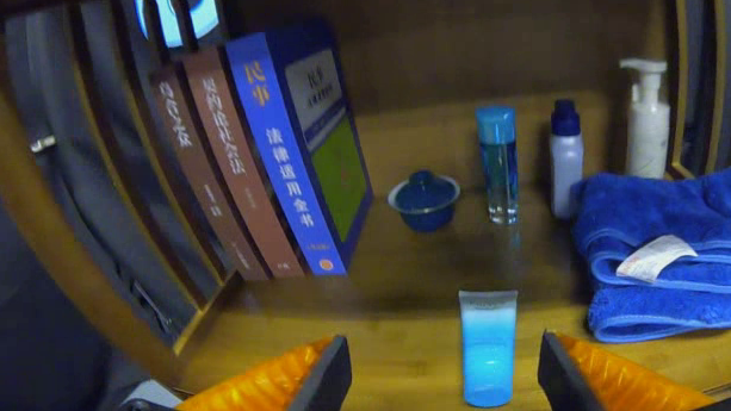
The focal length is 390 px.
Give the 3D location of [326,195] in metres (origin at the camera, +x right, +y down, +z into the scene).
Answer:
(-0.037, -0.010, 0.361)

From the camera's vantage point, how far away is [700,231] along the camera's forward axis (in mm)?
201

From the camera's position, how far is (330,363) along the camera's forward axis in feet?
0.41

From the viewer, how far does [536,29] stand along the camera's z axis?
353 millimetres

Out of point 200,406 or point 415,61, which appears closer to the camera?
point 200,406

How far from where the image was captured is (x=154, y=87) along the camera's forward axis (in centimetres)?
29.5

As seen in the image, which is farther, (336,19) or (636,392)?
(336,19)

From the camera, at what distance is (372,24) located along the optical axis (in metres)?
0.39

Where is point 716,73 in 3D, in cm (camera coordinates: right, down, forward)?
(32.7, -14.7, 23.9)

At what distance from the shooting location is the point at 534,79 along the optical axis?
0.39 meters

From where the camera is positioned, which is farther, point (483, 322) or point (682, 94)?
point (682, 94)

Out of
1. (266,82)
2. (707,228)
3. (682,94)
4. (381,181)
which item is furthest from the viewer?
(381,181)

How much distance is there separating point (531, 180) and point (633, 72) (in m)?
0.20

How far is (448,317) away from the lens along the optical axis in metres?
0.30

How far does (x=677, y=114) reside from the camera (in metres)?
0.33

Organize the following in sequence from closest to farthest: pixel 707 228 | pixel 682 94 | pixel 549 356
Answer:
pixel 549 356
pixel 707 228
pixel 682 94

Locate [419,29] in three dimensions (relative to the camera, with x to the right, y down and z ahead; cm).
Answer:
(5.1, -22.1, 38.4)

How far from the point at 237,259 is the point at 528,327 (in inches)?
11.41

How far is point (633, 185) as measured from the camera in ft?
0.87

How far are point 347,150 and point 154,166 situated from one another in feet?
0.69

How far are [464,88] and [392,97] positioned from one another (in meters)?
0.08

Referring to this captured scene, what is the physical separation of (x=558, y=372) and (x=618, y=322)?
0.450 ft

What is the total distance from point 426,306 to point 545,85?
0.30m
